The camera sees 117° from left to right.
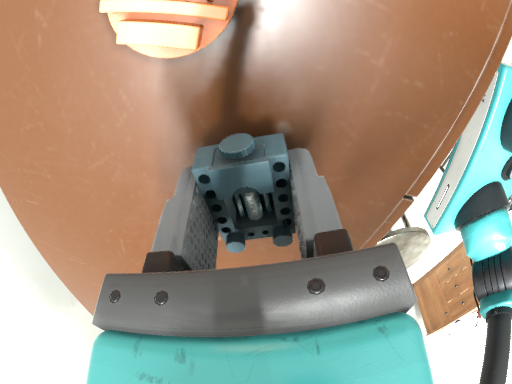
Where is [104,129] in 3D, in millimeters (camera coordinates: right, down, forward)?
(-100, -41, 141)

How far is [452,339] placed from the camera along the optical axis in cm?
218.7

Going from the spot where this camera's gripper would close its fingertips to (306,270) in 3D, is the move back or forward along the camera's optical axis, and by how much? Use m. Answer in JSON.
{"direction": "back", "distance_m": 0.068}

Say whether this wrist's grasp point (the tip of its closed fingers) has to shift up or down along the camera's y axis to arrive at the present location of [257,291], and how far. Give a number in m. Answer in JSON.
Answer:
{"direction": "down", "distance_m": 0.029}

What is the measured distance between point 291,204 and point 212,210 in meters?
0.039

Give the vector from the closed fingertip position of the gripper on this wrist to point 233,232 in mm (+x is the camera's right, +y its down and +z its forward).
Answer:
(-9, 25, 3)

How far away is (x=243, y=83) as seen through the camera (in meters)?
0.128

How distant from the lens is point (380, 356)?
1.66 inches

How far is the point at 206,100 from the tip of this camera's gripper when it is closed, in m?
0.055

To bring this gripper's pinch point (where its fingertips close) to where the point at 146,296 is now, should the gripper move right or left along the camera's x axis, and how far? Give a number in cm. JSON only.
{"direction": "left", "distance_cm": 2.9}

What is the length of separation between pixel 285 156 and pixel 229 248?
2.42 inches

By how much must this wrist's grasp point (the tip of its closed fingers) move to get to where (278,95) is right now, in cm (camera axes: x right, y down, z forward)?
(1.6, -5.1, 0.2)

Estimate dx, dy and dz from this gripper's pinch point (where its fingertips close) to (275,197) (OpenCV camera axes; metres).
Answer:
(0.012, 0.006, -0.014)

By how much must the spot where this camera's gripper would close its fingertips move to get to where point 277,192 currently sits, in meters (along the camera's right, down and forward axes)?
(0.013, 0.004, -0.016)

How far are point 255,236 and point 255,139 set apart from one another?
0.181ft

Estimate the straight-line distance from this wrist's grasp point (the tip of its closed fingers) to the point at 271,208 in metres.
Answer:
0.019

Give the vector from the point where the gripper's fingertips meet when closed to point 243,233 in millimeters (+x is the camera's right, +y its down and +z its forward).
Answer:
(-4, 26, 5)

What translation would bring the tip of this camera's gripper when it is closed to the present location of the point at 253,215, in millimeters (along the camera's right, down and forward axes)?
(2, 16, 2)

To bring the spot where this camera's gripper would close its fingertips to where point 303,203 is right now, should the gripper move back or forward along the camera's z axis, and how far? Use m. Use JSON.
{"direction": "back", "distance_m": 0.041}

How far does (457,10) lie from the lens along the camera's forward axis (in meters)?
0.086
